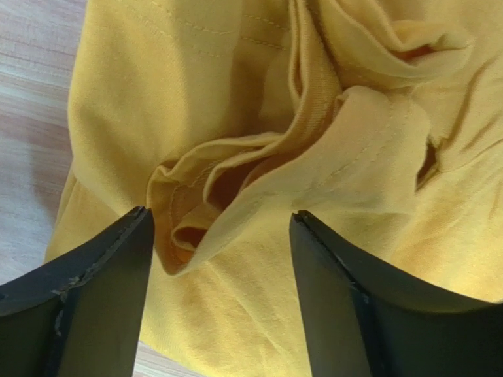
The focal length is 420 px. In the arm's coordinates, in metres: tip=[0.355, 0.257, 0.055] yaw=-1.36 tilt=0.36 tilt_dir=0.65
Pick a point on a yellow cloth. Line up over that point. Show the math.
Yellow cloth: at (294, 53)
Where the gripper would land: (219, 214)
Error right in the image: about 0.022 m
Error up in the image: about 0.057 m
Image right, in the arm's axes = (cos(yaw), sin(yaw)) = (cos(-1.36), sin(-1.36)) = (0.209, -0.978)
Image up, in the arm's axes = (-sin(yaw), cos(yaw)) = (0.978, 0.209)
Move = error right * image right + error up * image up = 0.022 * (0.209, -0.978) + 0.057 * (0.978, 0.209) = (0.060, -0.010) m
Target = tip + move = (0.355, 0.257) + (0.060, -0.010) = (0.415, 0.247) m
Distance to move = sqrt(0.060^2 + (-0.010)^2) = 0.061 m
Already lined up (within 0.02 m)? 0.061 >= 0.02, so no
